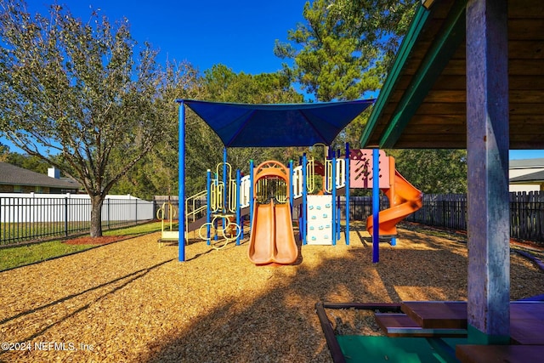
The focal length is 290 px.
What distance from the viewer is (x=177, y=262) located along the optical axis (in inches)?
267

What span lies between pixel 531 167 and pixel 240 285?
142 feet

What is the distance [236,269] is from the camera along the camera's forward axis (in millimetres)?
6051

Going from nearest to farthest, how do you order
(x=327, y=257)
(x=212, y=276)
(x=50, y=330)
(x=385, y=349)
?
(x=385, y=349)
(x=50, y=330)
(x=212, y=276)
(x=327, y=257)

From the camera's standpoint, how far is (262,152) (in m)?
20.2

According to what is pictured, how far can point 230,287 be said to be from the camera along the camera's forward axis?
488 cm

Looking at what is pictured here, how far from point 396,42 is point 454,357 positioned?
12.2m

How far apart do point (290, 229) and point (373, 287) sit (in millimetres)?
2685

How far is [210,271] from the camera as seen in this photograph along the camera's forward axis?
591cm

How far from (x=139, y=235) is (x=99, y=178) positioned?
3.10m

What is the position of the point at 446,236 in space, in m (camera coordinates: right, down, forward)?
(6.81, 2.15, 11.20)

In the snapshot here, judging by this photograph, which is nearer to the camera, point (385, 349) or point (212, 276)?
point (385, 349)

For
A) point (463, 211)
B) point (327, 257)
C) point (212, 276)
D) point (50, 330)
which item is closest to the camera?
point (50, 330)

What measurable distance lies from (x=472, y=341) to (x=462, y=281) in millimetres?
3877

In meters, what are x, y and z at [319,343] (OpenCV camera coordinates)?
(0.48, 1.64, 2.91)

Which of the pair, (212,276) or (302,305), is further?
(212,276)

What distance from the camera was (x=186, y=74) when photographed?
12.1 meters

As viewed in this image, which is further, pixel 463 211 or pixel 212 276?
pixel 463 211

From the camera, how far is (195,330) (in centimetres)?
328

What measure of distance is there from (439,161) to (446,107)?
20760 mm

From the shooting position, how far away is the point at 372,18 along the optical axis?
990cm

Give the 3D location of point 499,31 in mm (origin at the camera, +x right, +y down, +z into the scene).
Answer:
(1380, -908, 1745)

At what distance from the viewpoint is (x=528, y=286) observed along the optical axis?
4684 millimetres
